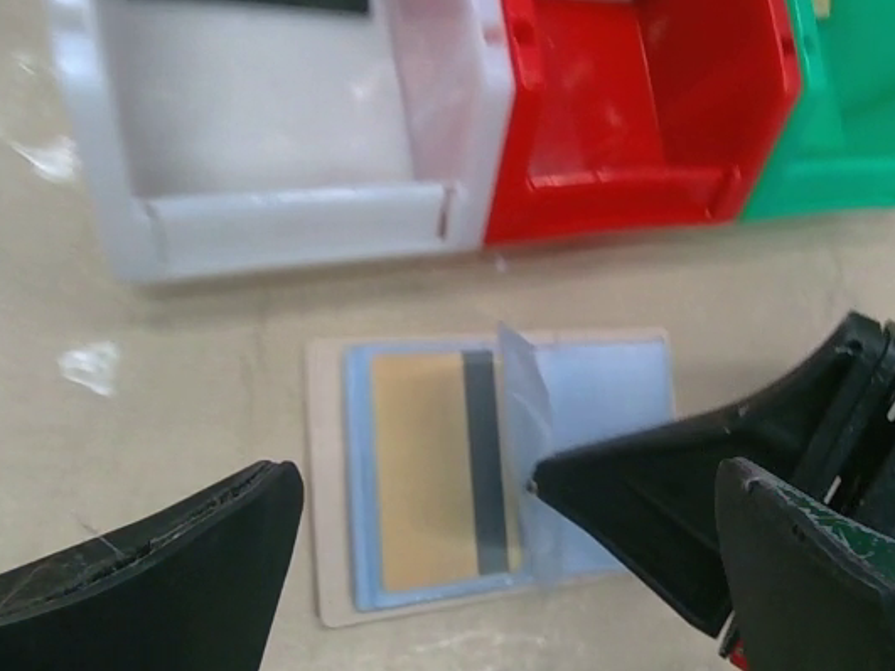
If you want to line up with the red bin near (658, 76), is it a left or a right move?

right

How long is a straight line from the fingertips to the white bin near (290, 132)? Round it. Say it as you would aloud.

eighteen centimetres

Give the along-axis distance from the fingertip plane to the red bin near (658, 76). Round it. Say it as you would aloud.

twenty-four centimetres

